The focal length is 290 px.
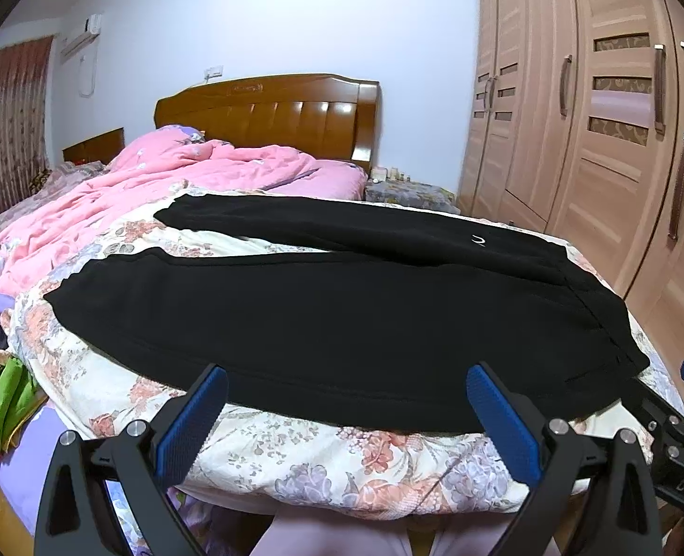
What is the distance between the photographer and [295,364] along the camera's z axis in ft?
0.82

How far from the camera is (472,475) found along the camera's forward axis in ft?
0.54

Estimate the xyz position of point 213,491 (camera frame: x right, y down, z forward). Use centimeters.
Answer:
(-10.7, 17.4, 17.2)

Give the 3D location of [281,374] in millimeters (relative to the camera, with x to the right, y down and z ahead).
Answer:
(-54, 84, 241)

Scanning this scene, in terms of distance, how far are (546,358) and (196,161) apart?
1.59 m

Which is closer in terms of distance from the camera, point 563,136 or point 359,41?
point 563,136

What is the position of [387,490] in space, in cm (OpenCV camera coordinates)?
(3.1, 15.1, 16.3)

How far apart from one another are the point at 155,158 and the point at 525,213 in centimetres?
170.0

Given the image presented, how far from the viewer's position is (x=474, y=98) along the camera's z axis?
1426 millimetres

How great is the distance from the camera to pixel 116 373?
0.22 metres

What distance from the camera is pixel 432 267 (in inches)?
15.54

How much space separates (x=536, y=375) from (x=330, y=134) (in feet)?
5.72

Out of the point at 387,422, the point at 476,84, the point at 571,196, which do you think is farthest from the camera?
the point at 476,84

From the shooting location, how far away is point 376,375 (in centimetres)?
24.3

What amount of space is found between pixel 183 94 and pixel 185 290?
2265mm

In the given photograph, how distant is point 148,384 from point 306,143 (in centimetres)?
174.1

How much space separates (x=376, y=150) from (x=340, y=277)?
1.69m

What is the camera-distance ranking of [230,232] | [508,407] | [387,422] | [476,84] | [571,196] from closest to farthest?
1. [508,407]
2. [387,422]
3. [230,232]
4. [571,196]
5. [476,84]

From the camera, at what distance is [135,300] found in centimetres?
30.0

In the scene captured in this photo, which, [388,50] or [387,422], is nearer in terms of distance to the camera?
[387,422]

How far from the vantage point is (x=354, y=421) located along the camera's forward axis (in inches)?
8.23

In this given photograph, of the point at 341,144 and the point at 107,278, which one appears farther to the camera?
the point at 341,144

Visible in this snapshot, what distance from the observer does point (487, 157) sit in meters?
1.24
